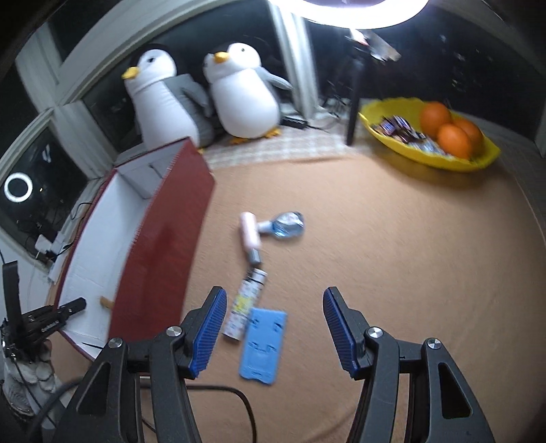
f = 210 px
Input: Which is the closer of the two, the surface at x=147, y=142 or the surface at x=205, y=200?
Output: The surface at x=205, y=200.
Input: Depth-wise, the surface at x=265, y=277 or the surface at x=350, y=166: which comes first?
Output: The surface at x=265, y=277.
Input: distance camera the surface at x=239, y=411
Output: 6.4 inches.
